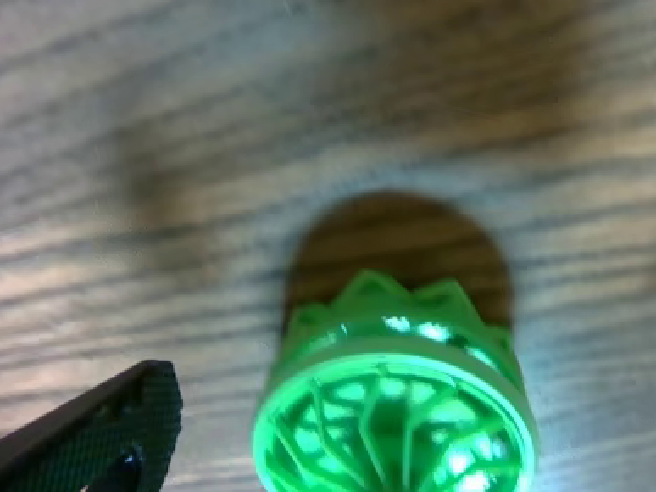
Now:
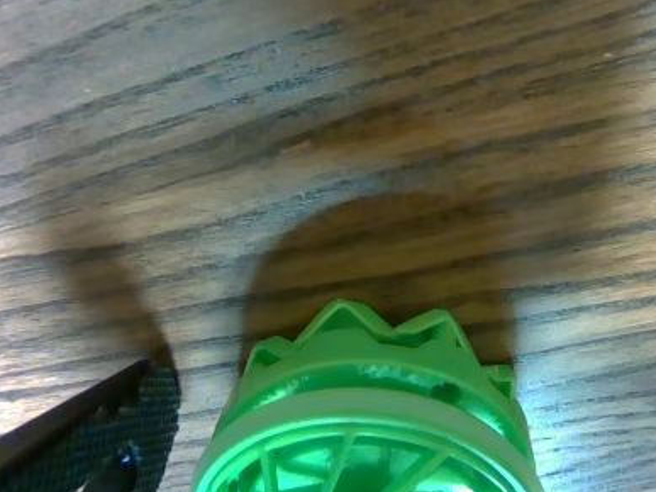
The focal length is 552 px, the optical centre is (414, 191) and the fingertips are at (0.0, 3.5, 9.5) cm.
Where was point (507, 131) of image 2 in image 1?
[505, 133]
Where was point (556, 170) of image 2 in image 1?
[545, 165]
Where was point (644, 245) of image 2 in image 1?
[618, 225]
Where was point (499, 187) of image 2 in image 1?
[499, 179]
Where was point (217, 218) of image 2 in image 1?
[269, 203]
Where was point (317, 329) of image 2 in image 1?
[348, 294]
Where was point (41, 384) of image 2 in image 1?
[116, 345]
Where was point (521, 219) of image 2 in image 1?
[516, 206]
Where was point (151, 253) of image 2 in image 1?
[214, 233]
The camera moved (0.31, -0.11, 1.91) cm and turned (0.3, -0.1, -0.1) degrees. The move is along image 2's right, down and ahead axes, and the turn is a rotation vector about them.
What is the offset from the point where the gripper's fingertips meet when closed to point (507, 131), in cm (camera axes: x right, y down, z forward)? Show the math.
Match in image 1: (505, 133)
Lens distortion: small
Without the rotation = (505, 133) rotated by (-0.3, 0.1, 0.1) degrees = (506, 136)
Parallax in y = 136 − 131 = 5 px, too small to triangulate
Depth by eye ≈ 7.7 cm
Right of the camera = (x − centre x) × depth / focal length = (507 − 414) × 7.7 / 552 = 1.3 cm
Down from the camera = (y − centre y) × depth / focal length = (131 − 191) × 7.7 / 552 = -0.8 cm
From the fingertips = (right, down, depth) − fingertips = (1.3, -0.8, 7.7) − (0.0, 3.5, 9.5) = (1.3, -4.3, -1.8) cm
Between the fingers? no
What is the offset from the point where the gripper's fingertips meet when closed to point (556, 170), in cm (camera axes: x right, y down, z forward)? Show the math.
Match in image 1: (545, 165)
Lens distortion: small
Without the rotation = (545, 165) rotated by (-0.3, 0.1, 0.1) degrees = (546, 168)
Parallax in x = 546 − 556 = -10 px
Pixels from centre = 546 − 414 = 132 px
Depth = (focal length × move right − pixels from centre × move ahead) / parallax = (552 × 0.31 − 132 × 1.91) / (-10) = (171.12 − 252.12) / (-10) = -81 / (-10) = 8.1 cm
Right of the camera = (x − centre x) × depth / focal length = (556 − 414) × 8.1 / 552 = 2.1 cm
Down from the camera = (y − centre y) × depth / focal length = (170 − 191) × 8.1 / 552 = -0.3 cm
From the fingertips = (right, down, depth) − fingertips = (2.1, -0.3, 8.1) − (0.0, 3.5, 9.5) = (2.1, -3.8, -1.4) cm
Between the fingers? no
